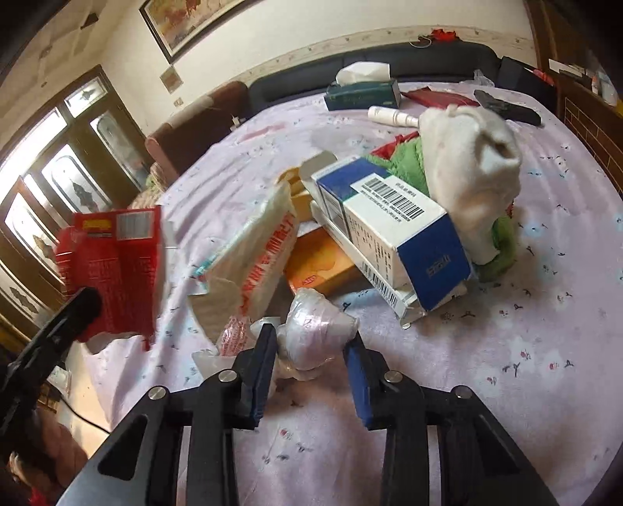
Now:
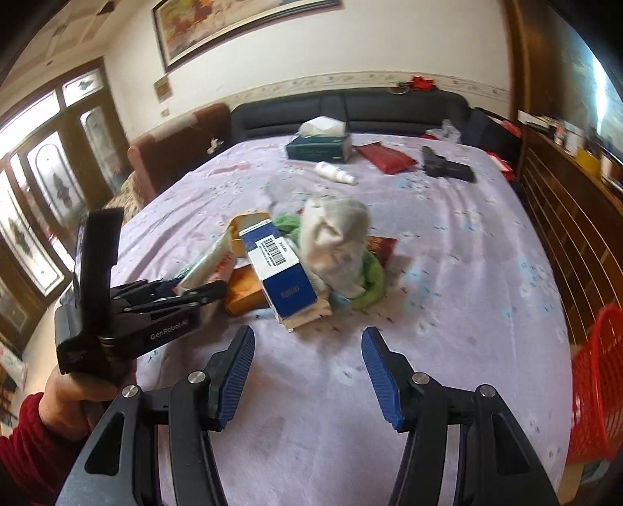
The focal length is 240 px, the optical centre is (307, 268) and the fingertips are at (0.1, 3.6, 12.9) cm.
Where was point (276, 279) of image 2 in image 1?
[418, 243]
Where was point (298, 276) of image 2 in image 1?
[448, 236]
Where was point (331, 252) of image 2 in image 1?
[497, 186]
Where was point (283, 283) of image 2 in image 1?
[428, 250]
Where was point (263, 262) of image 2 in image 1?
[381, 215]
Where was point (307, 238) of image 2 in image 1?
[460, 166]
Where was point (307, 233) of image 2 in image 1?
[457, 157]
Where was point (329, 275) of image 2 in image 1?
[474, 229]
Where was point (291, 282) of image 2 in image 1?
[439, 246]
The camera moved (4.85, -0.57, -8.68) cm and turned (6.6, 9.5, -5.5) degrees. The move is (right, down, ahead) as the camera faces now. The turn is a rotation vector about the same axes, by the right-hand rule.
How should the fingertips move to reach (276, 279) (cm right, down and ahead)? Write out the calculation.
Match in image 1: (418, 243)
Lens distortion: small
With the camera's turn undone = (418, 243) rotated by (-6.6, -9.5, 5.5) degrees = (373, 280)
Parallax in x = 373 - 276 = 97 px
Pixels from centre = 373 - 307 = 66 px
Depth = (focal length × move right - pixels from centre × move ahead) / parallax = (240 × 4.85 - 66 × (-8.68)) / 97 = (1164 - (-572.88)) / 97 = 1736.88 / 97 = 17.9 cm
Right of the camera = (x - centre x) × depth / focal length = (276 - 307) × 17.9 / 240 = -2.3 cm
Down from the camera = (y - centre y) × depth / focal length = (279 - 268) × 17.9 / 240 = 0.8 cm
Offset = (right, down, depth) - fingertips = (-2.3, 0.8, 17.9) - (0.1, 3.6, 12.9) = (-2.4, -2.8, 5.0) cm
Between the fingers? no
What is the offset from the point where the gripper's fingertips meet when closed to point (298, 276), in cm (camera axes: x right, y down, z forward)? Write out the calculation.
Match in image 1: (448, 236)
Lens distortion: too large to triangulate
Depth by eye ≈ 18.7 cm
Right of the camera = (x - centre x) × depth / focal length = (298 - 307) × 18.7 / 240 = -0.7 cm
Down from the camera = (y - centre y) × depth / focal length = (276 - 268) × 18.7 / 240 = 0.6 cm
Offset = (right, down, depth) - fingertips = (-0.7, 0.6, 18.7) - (0.1, 3.6, 12.9) = (-0.8, -3.0, 5.8) cm
Between the fingers? no
